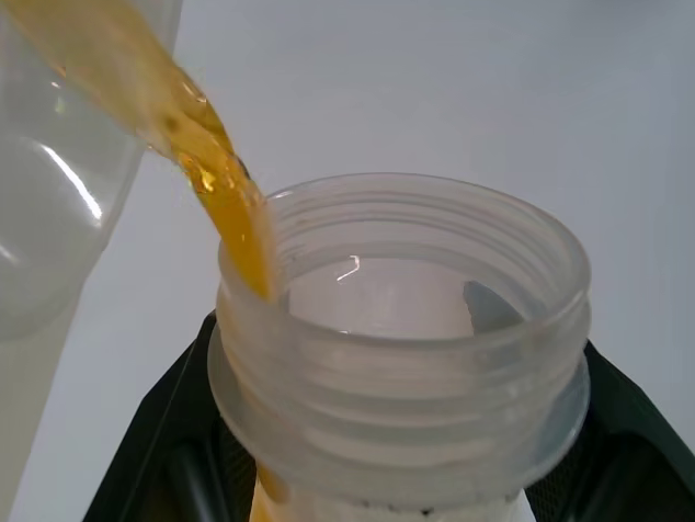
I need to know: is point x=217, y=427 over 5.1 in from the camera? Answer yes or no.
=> No
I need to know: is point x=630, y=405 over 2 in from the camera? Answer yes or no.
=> Yes
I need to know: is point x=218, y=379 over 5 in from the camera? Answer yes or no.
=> No
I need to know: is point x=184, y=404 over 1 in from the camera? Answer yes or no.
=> Yes
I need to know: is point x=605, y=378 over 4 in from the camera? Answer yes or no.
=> No
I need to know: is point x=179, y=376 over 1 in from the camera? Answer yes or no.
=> Yes
